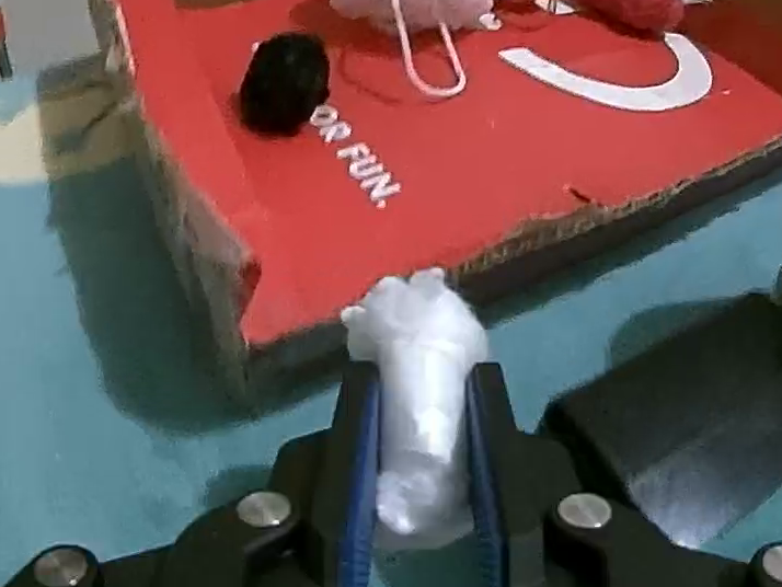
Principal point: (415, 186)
- Find the black pompom in the camera frame (x forward, y left, z up) and report its coordinates in millimeters.
= (258, 53, 53)
